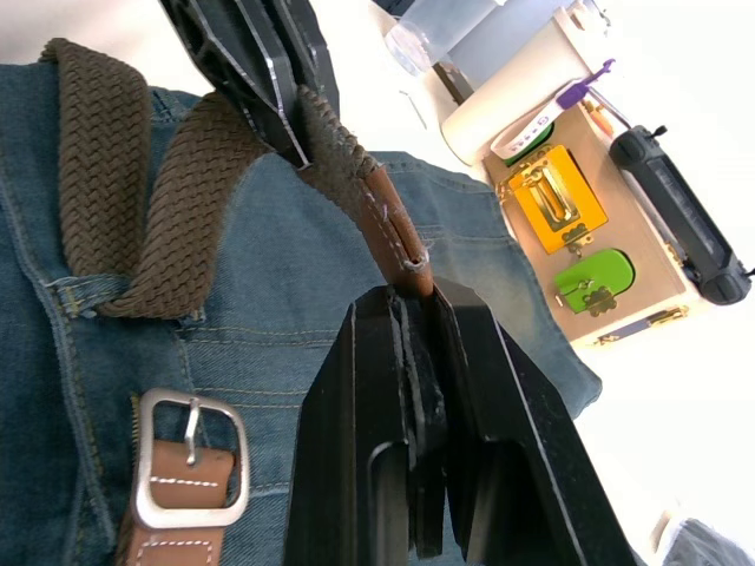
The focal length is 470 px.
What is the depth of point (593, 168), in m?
0.502
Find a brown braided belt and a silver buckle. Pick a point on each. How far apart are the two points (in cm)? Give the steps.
Brown braided belt: at (166, 256), depth ≈ 15.0 cm
Silver buckle: at (156, 518), depth ≈ 13.1 cm
Offset in the image plane ≈ 7.6 cm
Depth offset = 15.0 - 13.1 = 1.9 cm
Total distance = √(offset in the image plane² + depth offset²) = √(7.6² + 1.9²) = 7.8 cm
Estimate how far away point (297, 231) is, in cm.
27.8
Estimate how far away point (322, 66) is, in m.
0.120
